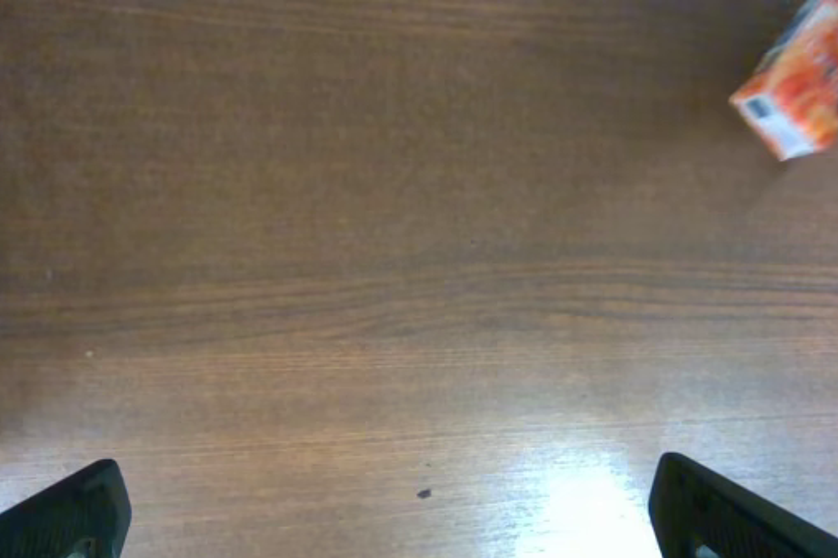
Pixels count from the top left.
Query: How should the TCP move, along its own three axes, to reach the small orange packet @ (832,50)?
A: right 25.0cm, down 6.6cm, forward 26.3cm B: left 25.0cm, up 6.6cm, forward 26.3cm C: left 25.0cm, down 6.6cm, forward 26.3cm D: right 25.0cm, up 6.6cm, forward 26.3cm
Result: D
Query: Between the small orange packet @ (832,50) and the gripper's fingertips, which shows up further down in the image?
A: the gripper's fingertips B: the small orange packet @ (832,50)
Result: A
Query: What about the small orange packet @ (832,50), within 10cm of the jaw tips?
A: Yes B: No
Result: B
